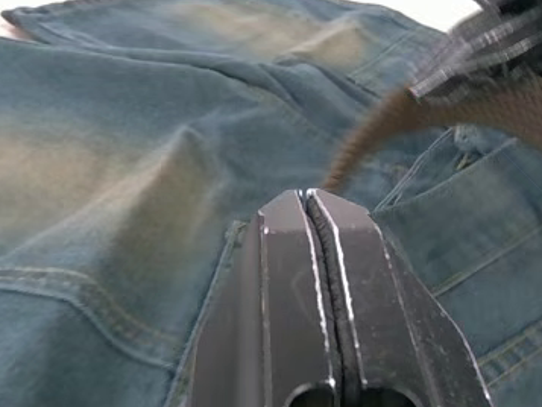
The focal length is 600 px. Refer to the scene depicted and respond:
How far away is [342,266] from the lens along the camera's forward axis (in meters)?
0.072

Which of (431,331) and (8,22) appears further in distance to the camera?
(8,22)

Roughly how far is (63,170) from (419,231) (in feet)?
0.568

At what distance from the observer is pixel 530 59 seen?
248 mm

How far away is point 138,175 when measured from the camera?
0.295 metres

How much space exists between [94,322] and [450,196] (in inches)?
6.63

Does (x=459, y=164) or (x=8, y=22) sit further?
(x=8, y=22)

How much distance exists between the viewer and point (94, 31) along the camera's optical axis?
42.0 cm

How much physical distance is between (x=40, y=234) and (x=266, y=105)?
0.518ft

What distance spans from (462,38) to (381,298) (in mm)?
203

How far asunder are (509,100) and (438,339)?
217 millimetres

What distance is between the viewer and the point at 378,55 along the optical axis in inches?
18.34

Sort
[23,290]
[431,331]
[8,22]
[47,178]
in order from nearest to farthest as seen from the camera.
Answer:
1. [431,331]
2. [23,290]
3. [47,178]
4. [8,22]

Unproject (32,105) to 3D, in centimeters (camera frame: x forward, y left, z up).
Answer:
(33.1, 13.4, 5.5)

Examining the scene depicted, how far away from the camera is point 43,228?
10.33 inches

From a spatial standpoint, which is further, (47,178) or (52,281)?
(47,178)

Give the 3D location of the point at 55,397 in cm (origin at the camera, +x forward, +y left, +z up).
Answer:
(19.6, 7.0, -6.3)

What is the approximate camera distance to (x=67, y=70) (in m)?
0.354

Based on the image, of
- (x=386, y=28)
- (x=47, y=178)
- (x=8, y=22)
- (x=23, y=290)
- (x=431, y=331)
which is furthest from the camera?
(x=386, y=28)

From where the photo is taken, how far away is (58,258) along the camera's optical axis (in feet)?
0.803

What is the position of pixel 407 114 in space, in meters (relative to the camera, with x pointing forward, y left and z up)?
(0.262, -0.060, 0.039)

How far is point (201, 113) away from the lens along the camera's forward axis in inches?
13.32

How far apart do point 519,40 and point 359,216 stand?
193 mm
